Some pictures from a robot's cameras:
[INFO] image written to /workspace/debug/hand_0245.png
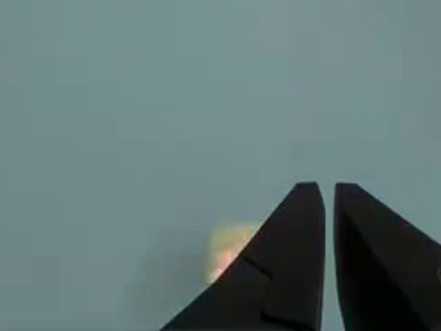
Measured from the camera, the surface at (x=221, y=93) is 26.8 cm away.
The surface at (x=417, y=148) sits 26.3 cm from the camera.
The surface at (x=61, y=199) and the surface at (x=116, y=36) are 8.8 cm apart.
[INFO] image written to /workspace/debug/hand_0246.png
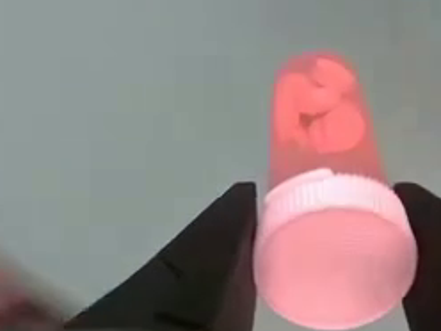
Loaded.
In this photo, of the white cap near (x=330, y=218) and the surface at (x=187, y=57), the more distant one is the surface at (x=187, y=57).
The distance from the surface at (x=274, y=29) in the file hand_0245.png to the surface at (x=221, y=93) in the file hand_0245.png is 5.2 cm.
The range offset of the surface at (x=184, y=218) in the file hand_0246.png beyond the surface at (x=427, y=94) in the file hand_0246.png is 5.3 cm.
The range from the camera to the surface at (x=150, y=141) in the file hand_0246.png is 19.9 cm.
